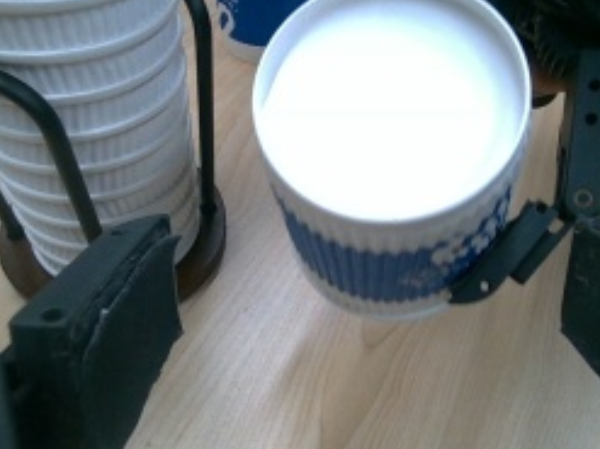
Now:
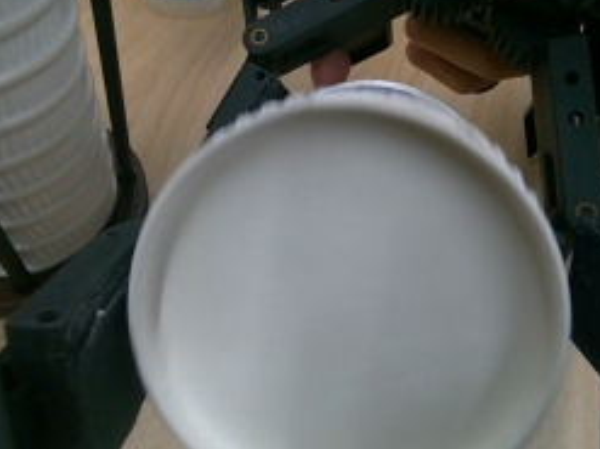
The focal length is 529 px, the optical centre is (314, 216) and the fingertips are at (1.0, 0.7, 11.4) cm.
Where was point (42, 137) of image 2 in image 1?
[149, 170]
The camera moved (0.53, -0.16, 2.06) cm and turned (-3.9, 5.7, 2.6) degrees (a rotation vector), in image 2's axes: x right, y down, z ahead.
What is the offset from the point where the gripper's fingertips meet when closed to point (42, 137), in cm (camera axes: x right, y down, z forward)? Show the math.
Match in image 1: (149, 170)
Lens distortion: small
With the camera's turn undone = (149, 170) rotated by (3.9, -5.7, -2.6) degrees = (85, 140)
Disparity in x = 85 − 42 = 43 px
Pixels from centre = 85 − 314 = -229 px
Depth = (focal length × move right − pixels from centre × move ahead) ÷ disparity = (529 × 0.53 − (-229) × 2.06) ÷ 43 = (280.37 − (-471.74)) ÷ 43 = 752.11 ÷ 43 = 17.5 cm
Right of the camera = (x − centre x) × depth ÷ focal length = (42 − 314) × 17.5 ÷ 529 = -9.0 cm
Down from the camera = (y − centre y) × depth ÷ focal length = (137 − 216) × 17.5 ÷ 529 = -2.6 cm
Offset = (right, down, depth) − fingertips = (-9.0, -2.6, 17.5) − (1.0, 0.7, 11.4) = (-10.0, -3.3, 6.1) cm
Between the fingers? no
